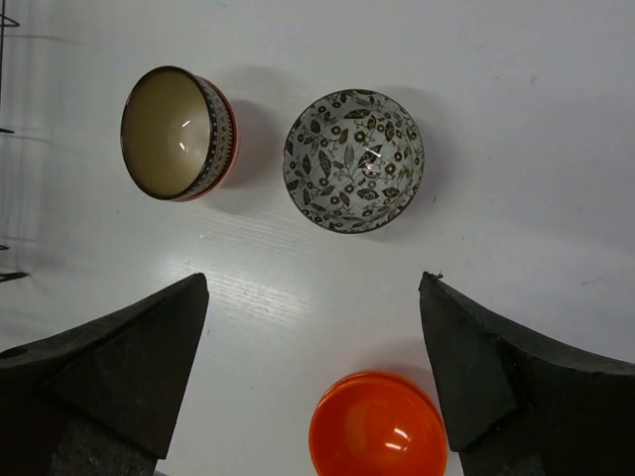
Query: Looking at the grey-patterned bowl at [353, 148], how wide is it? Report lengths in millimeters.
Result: About 116 millimeters, judging by the image.
